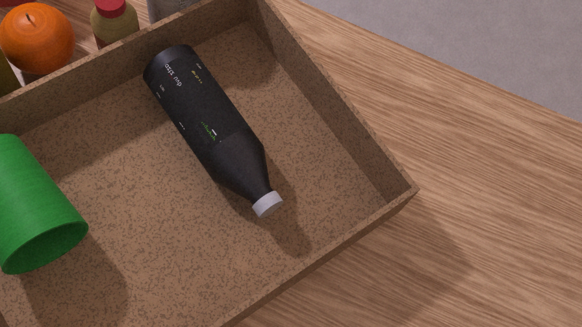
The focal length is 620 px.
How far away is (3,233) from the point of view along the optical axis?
0.547 m

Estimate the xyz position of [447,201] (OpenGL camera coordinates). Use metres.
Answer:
(0.177, -0.043, -0.698)

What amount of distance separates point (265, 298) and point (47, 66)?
33.7 centimetres

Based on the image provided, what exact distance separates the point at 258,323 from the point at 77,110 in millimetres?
303

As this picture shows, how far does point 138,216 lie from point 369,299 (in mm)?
255

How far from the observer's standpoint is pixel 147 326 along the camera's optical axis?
1.981 feet

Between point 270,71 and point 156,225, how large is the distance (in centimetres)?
22.5

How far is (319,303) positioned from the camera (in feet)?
2.087

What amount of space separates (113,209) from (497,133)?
44.9 cm

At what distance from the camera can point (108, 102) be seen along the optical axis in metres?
0.688

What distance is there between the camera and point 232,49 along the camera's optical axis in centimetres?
73.4

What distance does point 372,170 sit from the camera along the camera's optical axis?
2.207ft

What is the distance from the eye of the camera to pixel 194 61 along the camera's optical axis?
2.151 ft

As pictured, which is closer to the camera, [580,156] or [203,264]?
[203,264]

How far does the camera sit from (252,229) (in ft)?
2.145

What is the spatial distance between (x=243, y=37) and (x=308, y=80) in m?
0.108

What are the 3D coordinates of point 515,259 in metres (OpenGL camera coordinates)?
(0.247, -0.106, -0.681)

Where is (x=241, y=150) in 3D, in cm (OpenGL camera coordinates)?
(-4.9, 1.3, -61.7)

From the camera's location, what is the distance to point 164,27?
0.657 metres

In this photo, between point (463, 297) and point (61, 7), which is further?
point (61, 7)

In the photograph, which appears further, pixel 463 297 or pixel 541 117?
pixel 541 117
